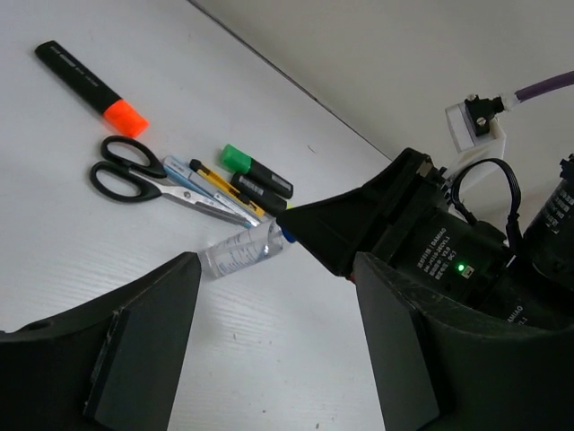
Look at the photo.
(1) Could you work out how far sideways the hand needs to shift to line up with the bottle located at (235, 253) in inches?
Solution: Maybe 1.6 inches to the left.
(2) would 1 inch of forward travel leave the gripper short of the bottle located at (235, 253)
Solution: yes
